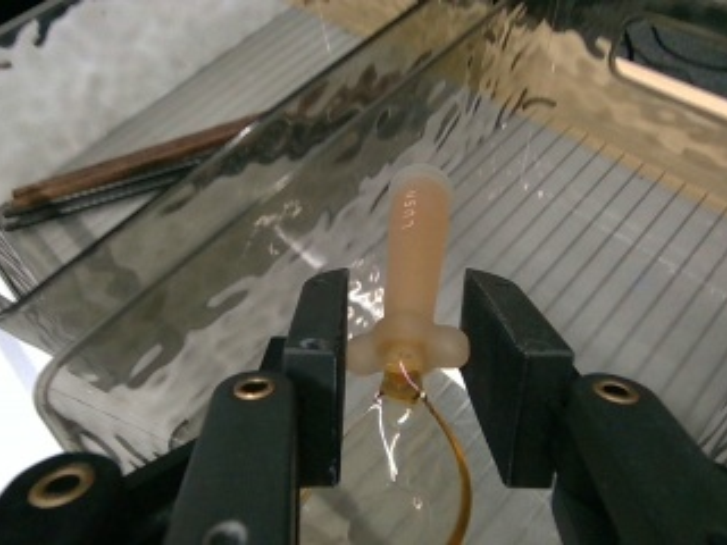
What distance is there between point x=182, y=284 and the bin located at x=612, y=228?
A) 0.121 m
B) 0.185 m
B
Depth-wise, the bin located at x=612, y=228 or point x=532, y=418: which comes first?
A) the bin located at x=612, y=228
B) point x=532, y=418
B
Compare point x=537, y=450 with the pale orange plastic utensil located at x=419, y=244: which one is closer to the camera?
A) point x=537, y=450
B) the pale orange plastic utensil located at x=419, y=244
A
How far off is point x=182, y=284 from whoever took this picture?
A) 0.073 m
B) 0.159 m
B
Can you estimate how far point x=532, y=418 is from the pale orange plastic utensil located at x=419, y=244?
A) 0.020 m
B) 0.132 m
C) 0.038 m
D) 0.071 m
C
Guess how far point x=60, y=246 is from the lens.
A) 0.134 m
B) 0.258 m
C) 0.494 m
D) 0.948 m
B
